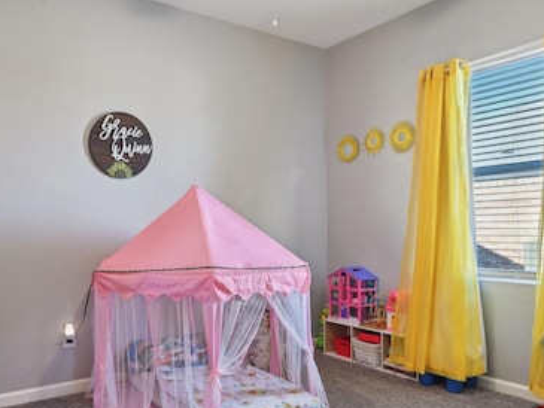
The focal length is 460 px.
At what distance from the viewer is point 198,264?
8.11ft

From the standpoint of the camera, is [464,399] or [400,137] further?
[400,137]

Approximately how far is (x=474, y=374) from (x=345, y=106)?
2663 mm

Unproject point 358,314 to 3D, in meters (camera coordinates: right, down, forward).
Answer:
(0.75, 0.99, 4.15)

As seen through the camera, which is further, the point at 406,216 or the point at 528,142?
the point at 406,216

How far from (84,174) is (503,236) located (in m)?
3.15

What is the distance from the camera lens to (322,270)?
15.8 ft

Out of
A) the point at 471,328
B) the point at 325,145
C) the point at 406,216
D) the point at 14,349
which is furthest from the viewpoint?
the point at 325,145

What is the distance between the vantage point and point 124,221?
137 inches

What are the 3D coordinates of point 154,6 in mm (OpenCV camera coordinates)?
(-971, -1606, 3707)

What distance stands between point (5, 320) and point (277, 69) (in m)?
3.25

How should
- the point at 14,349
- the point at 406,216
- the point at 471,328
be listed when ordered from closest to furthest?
the point at 14,349 < the point at 471,328 < the point at 406,216

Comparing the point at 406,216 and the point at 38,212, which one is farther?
the point at 406,216

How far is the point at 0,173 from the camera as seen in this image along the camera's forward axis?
2.93 metres

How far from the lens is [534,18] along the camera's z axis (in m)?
3.42

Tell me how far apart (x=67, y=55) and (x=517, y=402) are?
13.1 feet

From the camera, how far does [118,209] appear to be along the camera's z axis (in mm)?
3462

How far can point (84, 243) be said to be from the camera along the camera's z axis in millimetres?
3272

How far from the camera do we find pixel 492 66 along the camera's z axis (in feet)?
12.0

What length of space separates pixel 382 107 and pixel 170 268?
273 cm

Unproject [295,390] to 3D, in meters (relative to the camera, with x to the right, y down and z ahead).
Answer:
(0.14, 1.18, 2.87)

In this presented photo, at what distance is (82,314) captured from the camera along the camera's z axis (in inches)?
127

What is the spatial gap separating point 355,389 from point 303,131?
2.50 m
